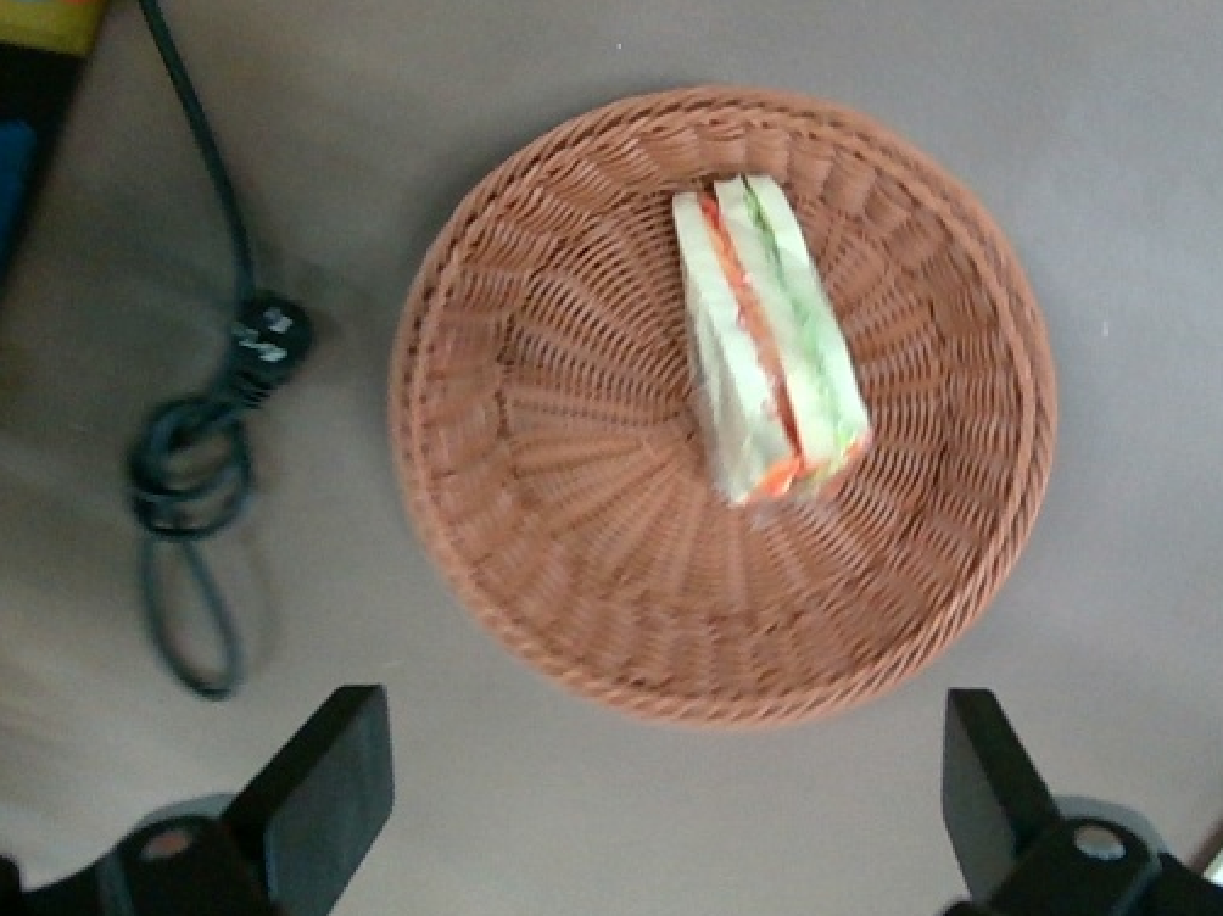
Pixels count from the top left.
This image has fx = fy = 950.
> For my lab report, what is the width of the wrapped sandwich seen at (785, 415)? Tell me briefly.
Around 6.1 centimetres, I'd say.
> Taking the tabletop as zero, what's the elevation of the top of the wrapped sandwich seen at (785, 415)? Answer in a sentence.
Its top is 12.9 centimetres up.
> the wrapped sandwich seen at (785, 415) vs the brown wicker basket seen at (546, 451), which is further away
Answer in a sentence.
The farther one is the brown wicker basket.
